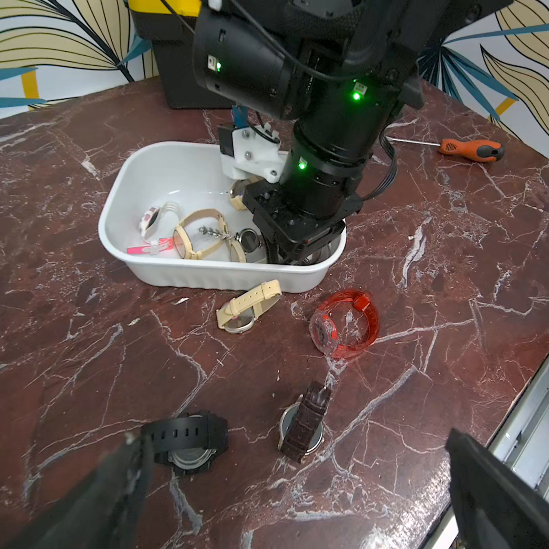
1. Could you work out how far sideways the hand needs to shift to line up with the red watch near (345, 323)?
right: 0.053 m
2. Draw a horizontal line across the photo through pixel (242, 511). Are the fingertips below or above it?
above
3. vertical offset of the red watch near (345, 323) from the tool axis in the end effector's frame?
down: 0.113 m
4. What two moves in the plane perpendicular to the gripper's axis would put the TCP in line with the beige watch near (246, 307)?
left: 0.050 m / down: 0.076 m
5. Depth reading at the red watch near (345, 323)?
about 0.343 m
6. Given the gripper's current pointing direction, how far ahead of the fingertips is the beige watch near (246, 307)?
about 0.193 m
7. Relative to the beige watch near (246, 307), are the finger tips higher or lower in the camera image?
lower
